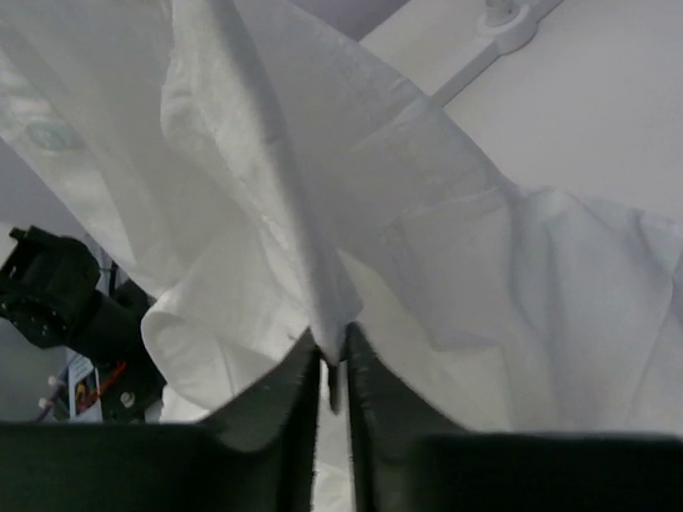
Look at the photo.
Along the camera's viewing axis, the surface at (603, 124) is 39.7 cm out.
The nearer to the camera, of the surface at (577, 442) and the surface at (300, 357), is the surface at (577, 442).
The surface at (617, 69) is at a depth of 42.7 cm.
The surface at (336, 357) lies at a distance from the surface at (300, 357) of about 1.3 cm.
